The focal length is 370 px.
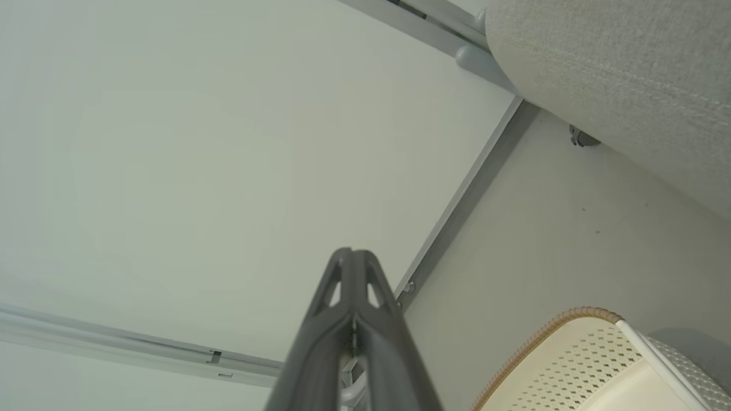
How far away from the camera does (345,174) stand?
2.711ft

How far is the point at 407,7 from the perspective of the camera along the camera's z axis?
69.3 cm

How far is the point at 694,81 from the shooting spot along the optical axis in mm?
204

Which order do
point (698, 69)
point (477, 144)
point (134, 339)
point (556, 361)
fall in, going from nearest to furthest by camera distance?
point (698, 69) < point (556, 361) < point (477, 144) < point (134, 339)

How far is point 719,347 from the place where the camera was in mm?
412

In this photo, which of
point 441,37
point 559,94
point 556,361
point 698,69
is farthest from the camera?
point 441,37

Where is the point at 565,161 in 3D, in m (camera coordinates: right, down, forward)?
(0.368, -0.080, 0.711)

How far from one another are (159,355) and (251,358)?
10.01 inches

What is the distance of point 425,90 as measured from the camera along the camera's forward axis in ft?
2.50

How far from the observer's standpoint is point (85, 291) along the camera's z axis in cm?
88.0

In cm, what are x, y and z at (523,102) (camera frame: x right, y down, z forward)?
(34.9, -22.7, 85.3)

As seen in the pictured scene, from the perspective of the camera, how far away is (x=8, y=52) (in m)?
0.62

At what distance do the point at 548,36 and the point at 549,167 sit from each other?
46.3cm

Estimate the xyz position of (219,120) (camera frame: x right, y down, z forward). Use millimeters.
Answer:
(-294, -170, 735)

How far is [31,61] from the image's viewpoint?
63.0 cm

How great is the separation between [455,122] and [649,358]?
1.894 feet

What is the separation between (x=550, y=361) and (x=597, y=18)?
1.274 ft

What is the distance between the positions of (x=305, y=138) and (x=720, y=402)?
0.71m

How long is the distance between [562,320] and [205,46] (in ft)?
2.34

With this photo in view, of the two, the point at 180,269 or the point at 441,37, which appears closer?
the point at 441,37

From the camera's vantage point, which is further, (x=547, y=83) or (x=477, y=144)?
(x=477, y=144)

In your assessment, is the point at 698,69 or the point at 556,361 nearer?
the point at 698,69

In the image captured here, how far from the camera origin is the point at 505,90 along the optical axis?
786mm
